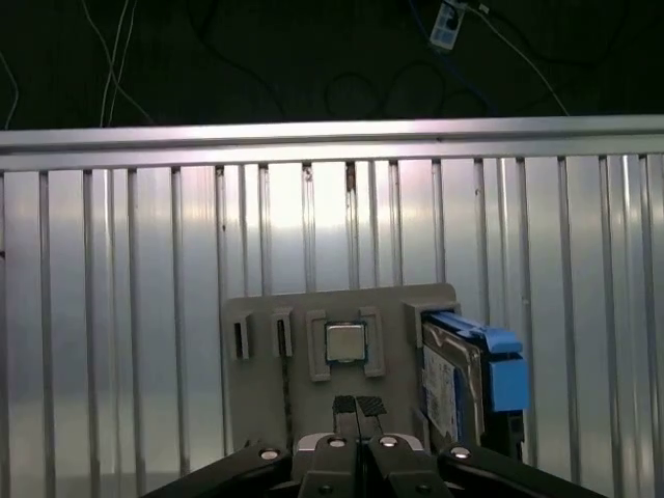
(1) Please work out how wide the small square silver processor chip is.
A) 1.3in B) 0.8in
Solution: A
